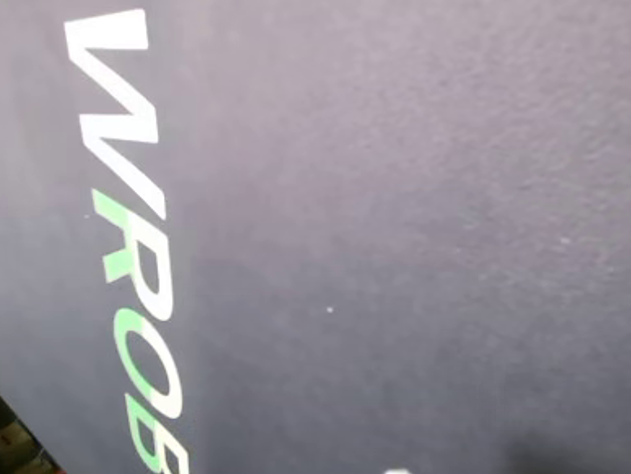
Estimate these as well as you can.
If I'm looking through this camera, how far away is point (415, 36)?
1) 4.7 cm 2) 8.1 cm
2) 8.1 cm
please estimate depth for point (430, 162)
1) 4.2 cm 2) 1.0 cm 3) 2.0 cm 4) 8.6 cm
4) 8.6 cm
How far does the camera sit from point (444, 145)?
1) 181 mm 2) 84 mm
2) 84 mm
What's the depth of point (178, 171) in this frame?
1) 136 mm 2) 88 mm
1) 136 mm
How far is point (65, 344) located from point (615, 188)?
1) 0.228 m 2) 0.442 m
1) 0.228 m
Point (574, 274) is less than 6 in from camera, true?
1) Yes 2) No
1) Yes
